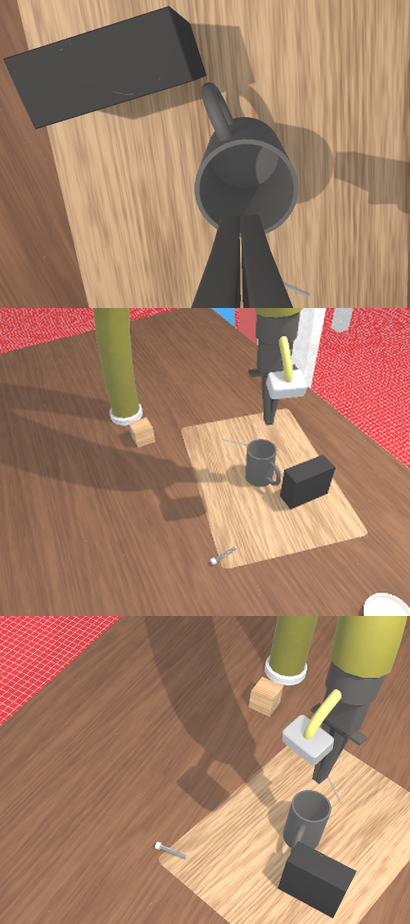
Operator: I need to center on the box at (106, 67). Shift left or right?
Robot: Left.
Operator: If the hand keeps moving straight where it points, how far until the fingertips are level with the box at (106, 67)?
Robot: Approximately 9.0 cm.
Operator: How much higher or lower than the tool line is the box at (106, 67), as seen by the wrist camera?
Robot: Up 6.0 cm.
